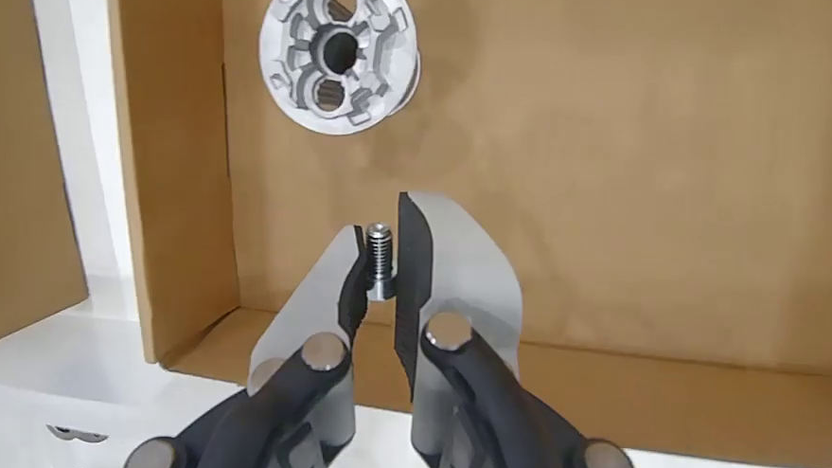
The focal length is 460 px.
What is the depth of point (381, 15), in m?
0.159
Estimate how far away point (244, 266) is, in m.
0.250
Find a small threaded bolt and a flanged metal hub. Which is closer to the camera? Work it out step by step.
Small threaded bolt: at (380, 261), depth ≈ 11.6 cm
Flanged metal hub: at (340, 46), depth ≈ 16.6 cm
Compare the depths: 11.6 < 16.6
Closer to the camera: small threaded bolt
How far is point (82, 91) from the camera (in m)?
0.264
